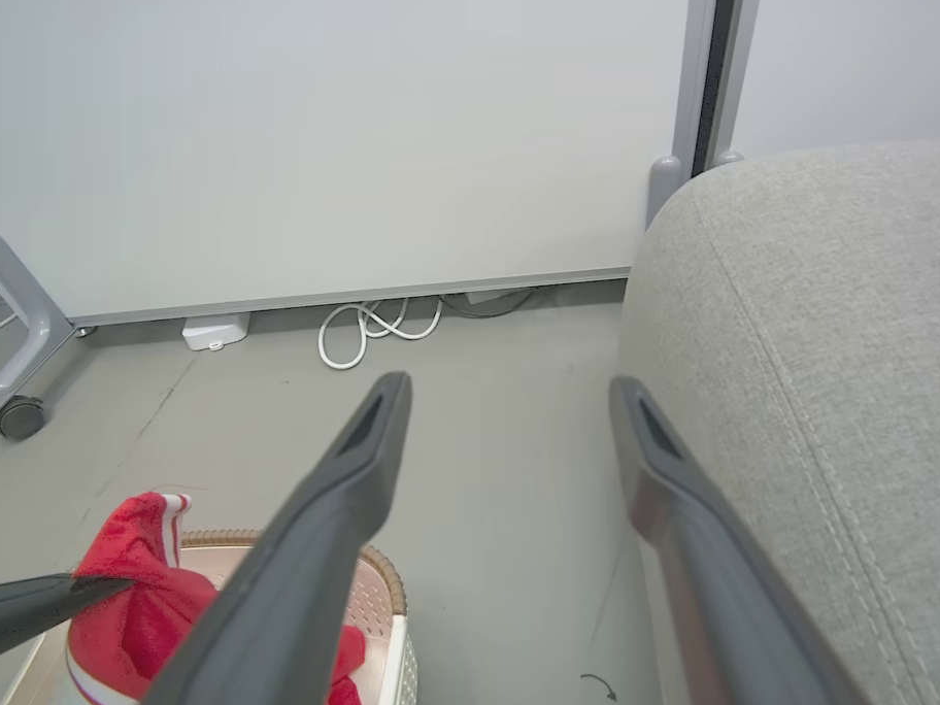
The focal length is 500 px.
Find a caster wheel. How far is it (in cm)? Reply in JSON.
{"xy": [20, 417], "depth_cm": 68.7}
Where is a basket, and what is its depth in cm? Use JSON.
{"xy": [212, 546], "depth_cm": 39.0}
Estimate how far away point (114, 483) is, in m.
0.63
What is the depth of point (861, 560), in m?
0.16
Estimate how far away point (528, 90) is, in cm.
57.8
